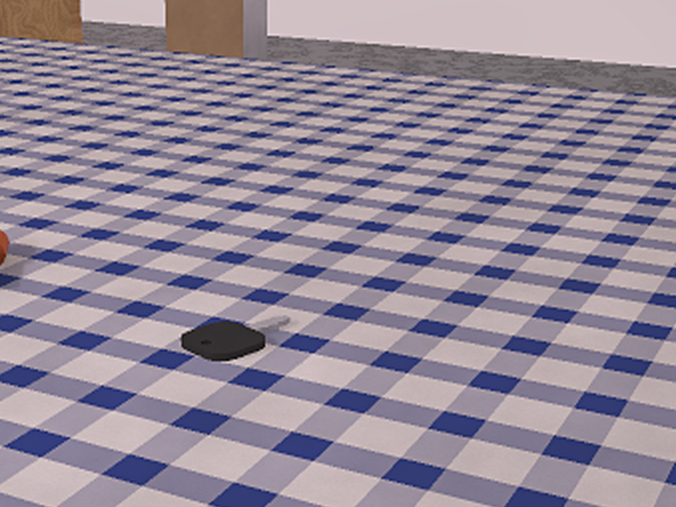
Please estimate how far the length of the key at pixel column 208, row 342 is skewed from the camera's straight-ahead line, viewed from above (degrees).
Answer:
45 deg
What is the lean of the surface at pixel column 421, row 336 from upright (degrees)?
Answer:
90 deg
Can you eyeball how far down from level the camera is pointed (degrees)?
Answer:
18 deg
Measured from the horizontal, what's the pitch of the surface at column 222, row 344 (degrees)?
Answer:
2 deg
